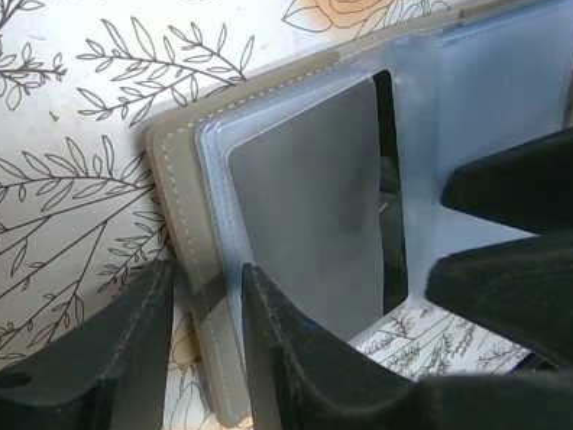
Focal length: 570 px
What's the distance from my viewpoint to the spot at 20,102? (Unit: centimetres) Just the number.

11.0

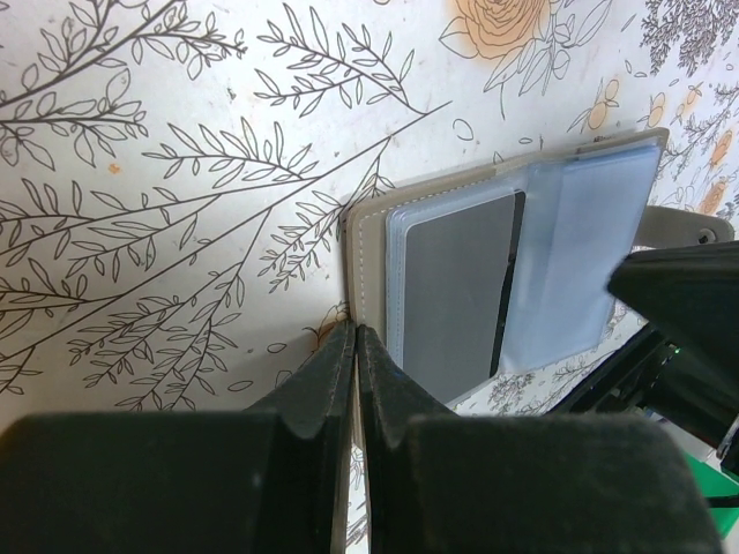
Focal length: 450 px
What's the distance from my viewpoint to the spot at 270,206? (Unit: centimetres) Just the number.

11.7

